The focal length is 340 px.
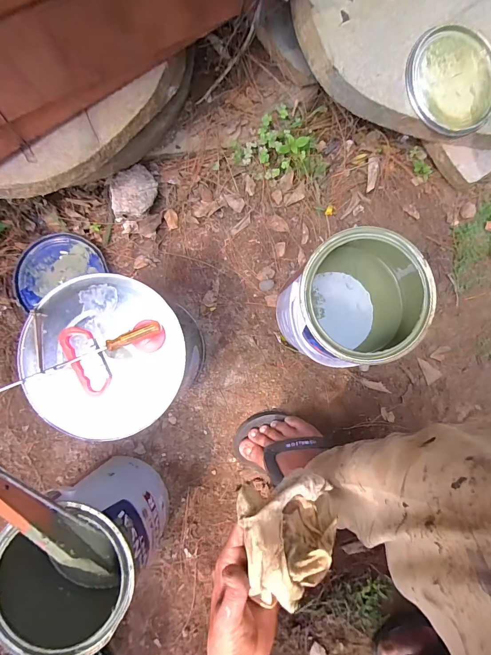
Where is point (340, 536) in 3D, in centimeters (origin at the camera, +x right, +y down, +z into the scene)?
(16.3, 35.8, 58.3)

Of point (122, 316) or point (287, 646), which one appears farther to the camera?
point (287, 646)

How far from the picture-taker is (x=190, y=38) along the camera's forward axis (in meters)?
0.452

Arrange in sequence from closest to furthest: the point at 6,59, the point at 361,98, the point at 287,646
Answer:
the point at 6,59
the point at 361,98
the point at 287,646

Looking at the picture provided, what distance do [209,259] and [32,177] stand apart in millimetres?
277

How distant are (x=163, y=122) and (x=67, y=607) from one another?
2.337ft

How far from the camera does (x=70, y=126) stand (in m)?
0.447

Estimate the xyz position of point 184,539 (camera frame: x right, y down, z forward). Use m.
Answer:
(-0.101, 0.351, 0.563)

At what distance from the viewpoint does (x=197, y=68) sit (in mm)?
570

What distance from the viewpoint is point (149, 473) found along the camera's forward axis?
548 mm

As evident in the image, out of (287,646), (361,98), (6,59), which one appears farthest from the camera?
(287,646)

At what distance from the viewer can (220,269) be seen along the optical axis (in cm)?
60.0

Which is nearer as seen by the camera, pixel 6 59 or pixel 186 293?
pixel 6 59

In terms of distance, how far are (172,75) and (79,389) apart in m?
0.447

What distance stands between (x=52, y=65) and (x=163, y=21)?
0.146 m

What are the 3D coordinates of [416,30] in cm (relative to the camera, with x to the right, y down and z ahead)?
(25.5, -44.3, 50.7)

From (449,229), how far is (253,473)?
1.832 ft

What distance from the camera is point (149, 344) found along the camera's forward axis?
39.4cm

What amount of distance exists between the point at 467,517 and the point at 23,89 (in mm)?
576

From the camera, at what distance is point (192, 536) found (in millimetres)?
566

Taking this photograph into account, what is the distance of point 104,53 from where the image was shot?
41.2 cm

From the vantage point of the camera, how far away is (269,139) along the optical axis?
0.565 meters
